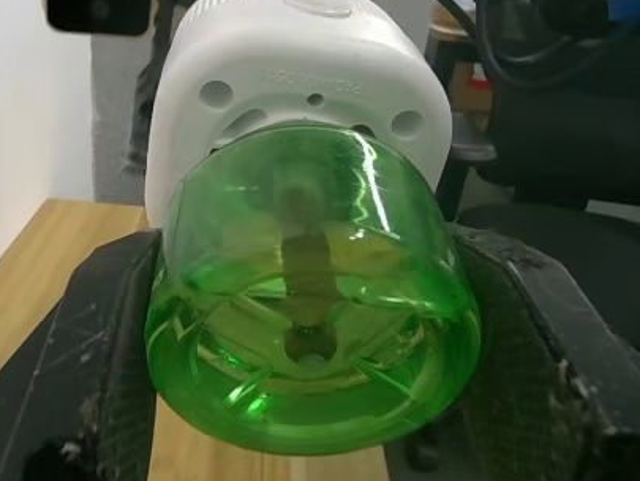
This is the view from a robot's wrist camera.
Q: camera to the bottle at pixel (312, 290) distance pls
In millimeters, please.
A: 74 mm
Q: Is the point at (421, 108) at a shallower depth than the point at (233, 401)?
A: No
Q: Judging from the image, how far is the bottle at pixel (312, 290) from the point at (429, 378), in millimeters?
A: 21 mm
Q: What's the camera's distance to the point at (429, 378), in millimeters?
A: 83 mm
